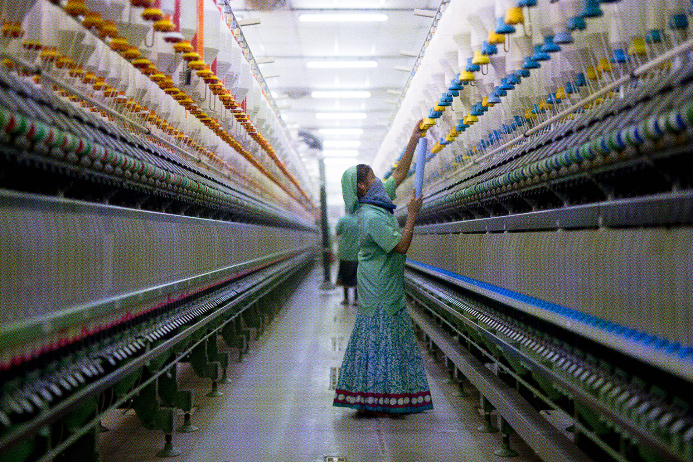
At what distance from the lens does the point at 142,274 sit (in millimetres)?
2965

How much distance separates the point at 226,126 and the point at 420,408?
9.33ft

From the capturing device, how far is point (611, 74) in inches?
111

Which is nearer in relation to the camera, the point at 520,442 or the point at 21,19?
the point at 21,19

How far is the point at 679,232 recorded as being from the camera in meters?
1.66

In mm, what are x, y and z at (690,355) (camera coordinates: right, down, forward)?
(897, 323, 1543)

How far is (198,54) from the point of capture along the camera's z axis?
119 inches

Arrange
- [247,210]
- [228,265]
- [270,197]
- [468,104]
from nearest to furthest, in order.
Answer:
[468,104]
[228,265]
[247,210]
[270,197]

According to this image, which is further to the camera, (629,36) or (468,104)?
(468,104)

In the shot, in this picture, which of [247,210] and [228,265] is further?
[247,210]

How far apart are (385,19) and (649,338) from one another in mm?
8452

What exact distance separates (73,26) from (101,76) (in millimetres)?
588

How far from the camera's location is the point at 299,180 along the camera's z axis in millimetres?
13745

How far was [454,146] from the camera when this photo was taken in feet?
17.8

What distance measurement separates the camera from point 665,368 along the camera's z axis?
1.53 meters

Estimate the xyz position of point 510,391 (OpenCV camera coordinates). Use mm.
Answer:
(936, 916, 3378)

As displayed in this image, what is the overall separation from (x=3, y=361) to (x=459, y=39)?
2567 millimetres

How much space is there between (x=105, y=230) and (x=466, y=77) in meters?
1.95

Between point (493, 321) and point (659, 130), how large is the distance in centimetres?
183

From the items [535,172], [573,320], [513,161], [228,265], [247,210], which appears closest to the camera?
[573,320]

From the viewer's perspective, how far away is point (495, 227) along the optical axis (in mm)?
3506

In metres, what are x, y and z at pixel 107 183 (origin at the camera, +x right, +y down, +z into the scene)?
(-1.11, -0.22, 2.76)

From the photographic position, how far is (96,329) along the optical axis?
235 centimetres
